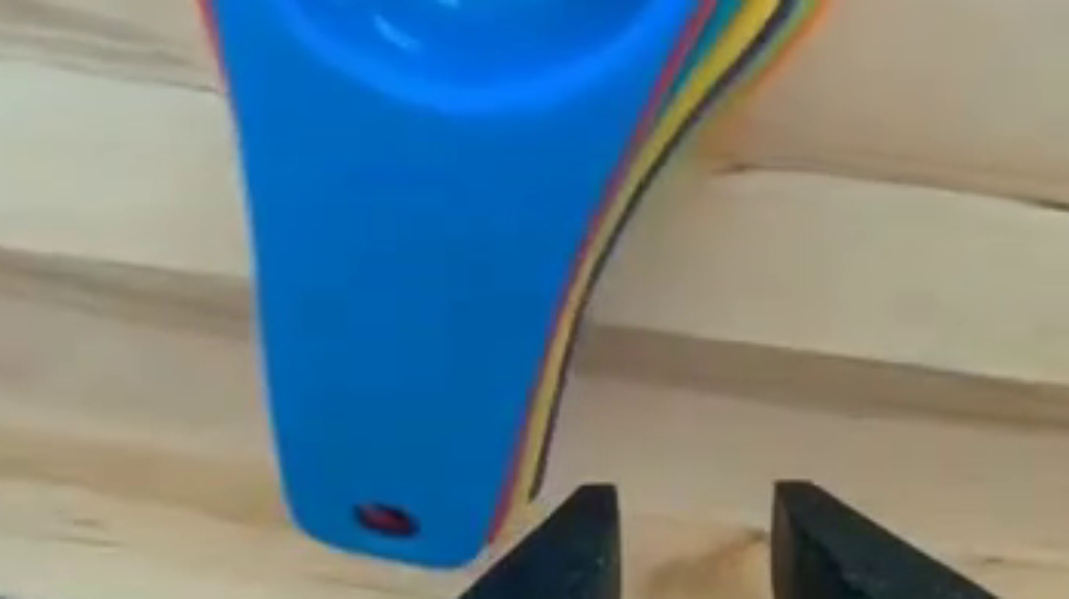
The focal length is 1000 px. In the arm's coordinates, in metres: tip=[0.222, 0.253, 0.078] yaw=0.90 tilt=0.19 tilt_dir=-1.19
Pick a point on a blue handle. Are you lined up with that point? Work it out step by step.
Blue handle: pixel (385, 385)
Spot straight below the gripper: (710, 212)
Offset right in the picture ≈ -0.042 m
Offset up in the picture ≈ 0.003 m
Picture right, in the arm's axes = (cos(yaw), sin(yaw)) = (cos(0.90), sin(0.90)) = (0.622, 0.783)
Picture up, in the arm's axes = (-sin(yaw), cos(yaw)) = (-0.783, 0.622)
Move = offset right × picture right + offset up × picture up = -0.042 × (0.622, 0.783) + 0.003 × (-0.783, 0.622) = (-0.028, -0.031) m
Target = tip + move = (0.222, 0.253) + (-0.028, -0.031) = (0.194, 0.222) m
Length of the move = √((-0.028)² + (-0.031)²) = 0.042 m
Lined up (within 0.02 m)? 0.042 ≥ 0.02, so no
